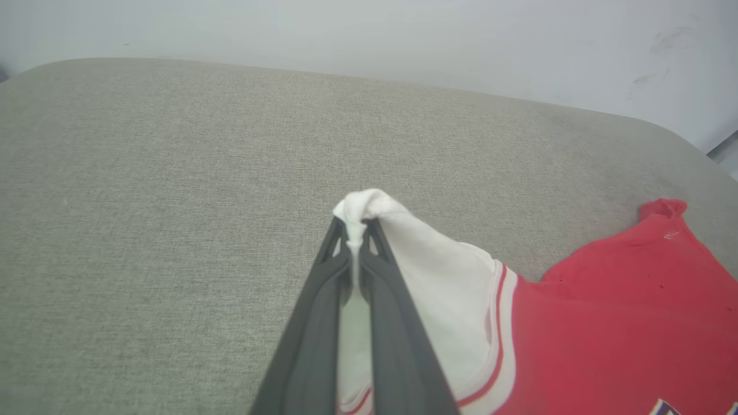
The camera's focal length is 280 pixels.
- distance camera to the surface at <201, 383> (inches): 5.7
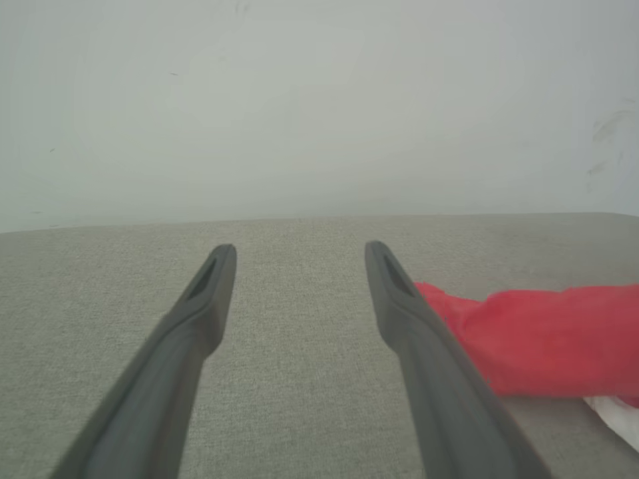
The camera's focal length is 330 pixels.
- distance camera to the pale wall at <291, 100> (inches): 20.6
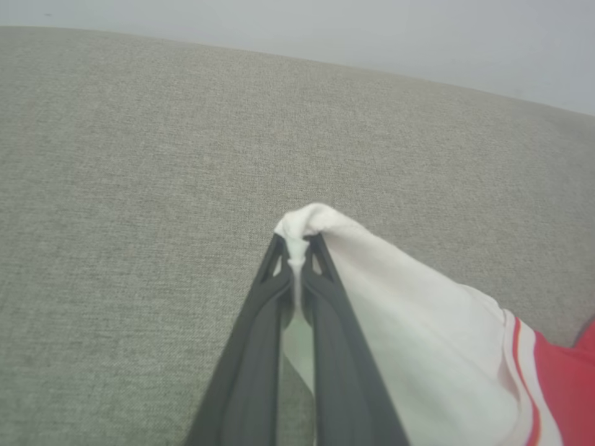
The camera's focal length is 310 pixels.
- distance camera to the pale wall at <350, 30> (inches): 18.8
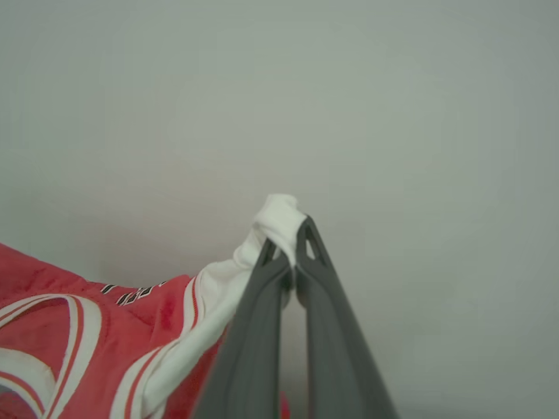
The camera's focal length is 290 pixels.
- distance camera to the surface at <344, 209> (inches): 11.6
